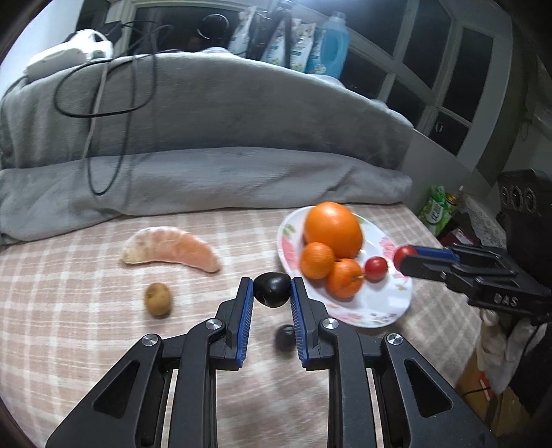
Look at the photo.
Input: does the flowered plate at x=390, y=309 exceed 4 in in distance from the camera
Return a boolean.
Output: true
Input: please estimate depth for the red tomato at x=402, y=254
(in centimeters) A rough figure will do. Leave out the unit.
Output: 15
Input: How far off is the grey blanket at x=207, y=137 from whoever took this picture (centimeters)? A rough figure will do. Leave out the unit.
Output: 26
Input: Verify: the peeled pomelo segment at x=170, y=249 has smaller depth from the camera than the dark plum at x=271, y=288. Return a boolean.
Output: false
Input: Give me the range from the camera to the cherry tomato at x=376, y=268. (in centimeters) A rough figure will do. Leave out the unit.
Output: 23
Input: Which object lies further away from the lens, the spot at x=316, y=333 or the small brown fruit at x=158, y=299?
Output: small brown fruit at x=158, y=299
